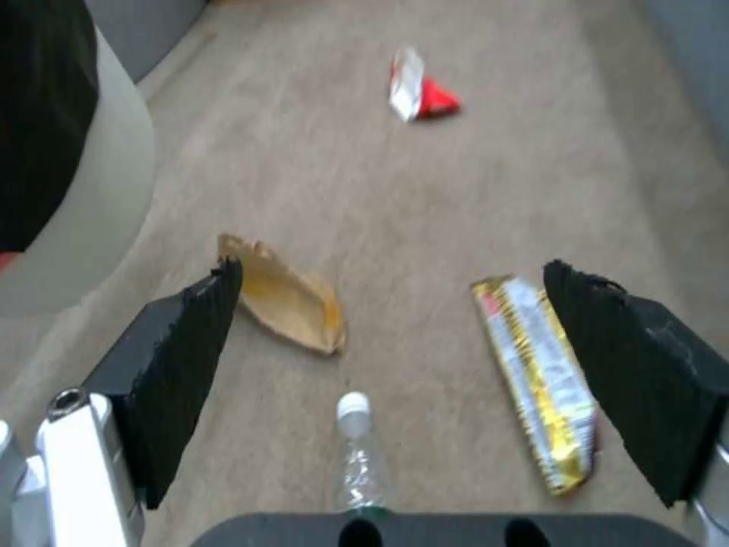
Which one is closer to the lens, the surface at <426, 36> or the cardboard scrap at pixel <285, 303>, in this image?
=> The cardboard scrap at pixel <285, 303>.
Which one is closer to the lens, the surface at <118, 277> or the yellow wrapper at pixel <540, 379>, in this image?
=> The yellow wrapper at pixel <540, 379>.
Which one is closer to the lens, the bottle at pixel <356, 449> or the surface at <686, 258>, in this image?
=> The bottle at pixel <356, 449>.
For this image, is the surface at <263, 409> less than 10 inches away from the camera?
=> No.
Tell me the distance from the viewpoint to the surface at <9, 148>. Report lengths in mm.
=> About 207 millimetres.
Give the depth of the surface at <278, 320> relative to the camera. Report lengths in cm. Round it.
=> About 43 centimetres.
